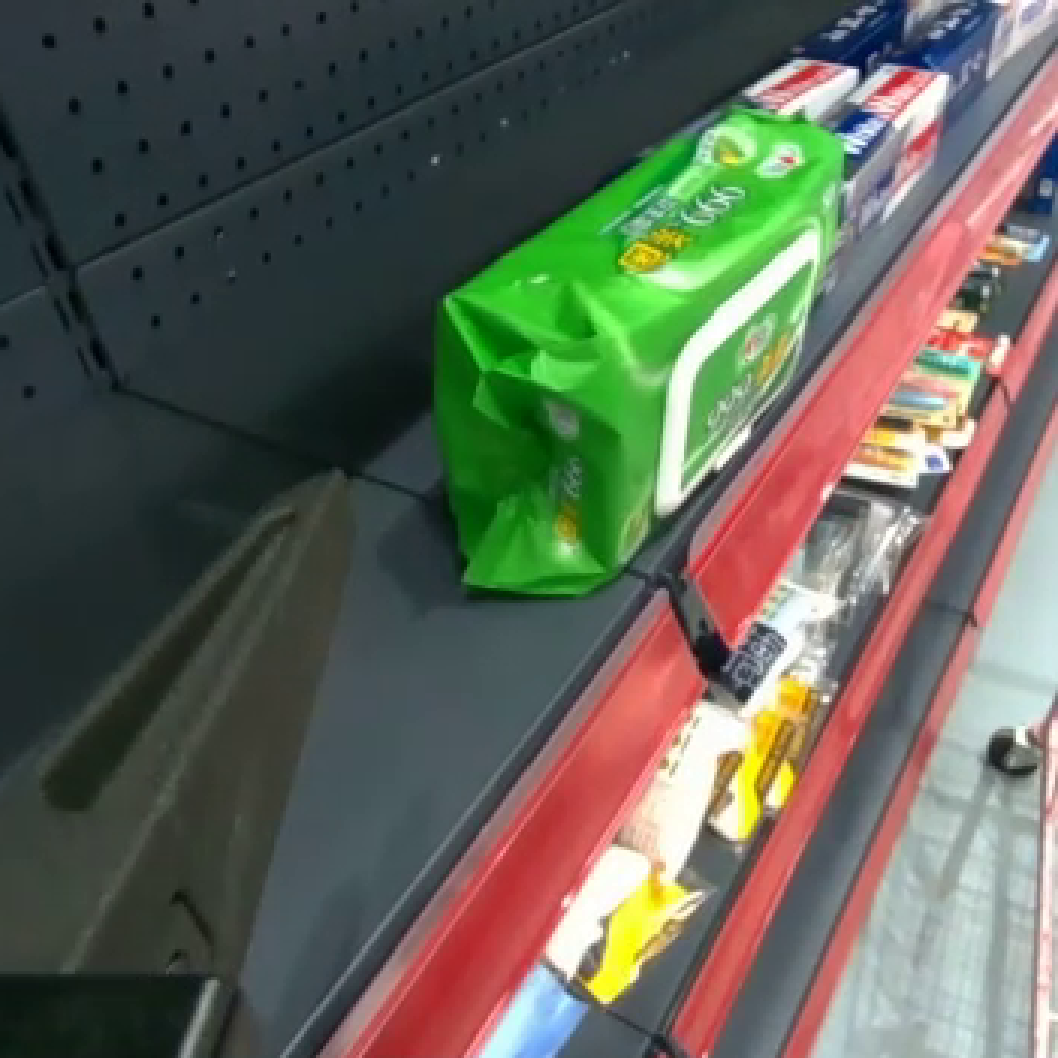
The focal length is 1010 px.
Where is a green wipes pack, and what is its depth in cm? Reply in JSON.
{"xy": [622, 333], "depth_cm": 29.0}
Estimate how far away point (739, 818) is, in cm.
74.2
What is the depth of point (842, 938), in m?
1.101
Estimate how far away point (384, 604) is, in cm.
35.5
